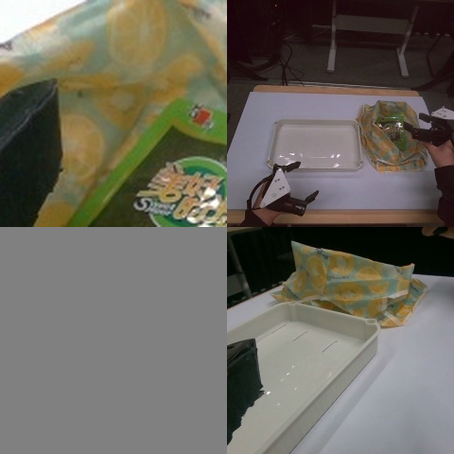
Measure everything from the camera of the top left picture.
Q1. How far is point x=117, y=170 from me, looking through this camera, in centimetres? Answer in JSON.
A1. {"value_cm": 25.9}

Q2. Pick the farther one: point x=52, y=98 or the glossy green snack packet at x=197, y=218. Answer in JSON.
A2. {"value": "glossy green snack packet at x=197, y=218"}

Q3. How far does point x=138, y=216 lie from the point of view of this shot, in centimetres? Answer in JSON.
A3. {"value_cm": 23.5}

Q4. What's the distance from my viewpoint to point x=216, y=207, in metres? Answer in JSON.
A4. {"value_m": 0.224}

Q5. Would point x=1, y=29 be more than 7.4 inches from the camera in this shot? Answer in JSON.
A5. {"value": true}

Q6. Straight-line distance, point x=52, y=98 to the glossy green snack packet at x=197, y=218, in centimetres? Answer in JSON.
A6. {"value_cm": 15.4}

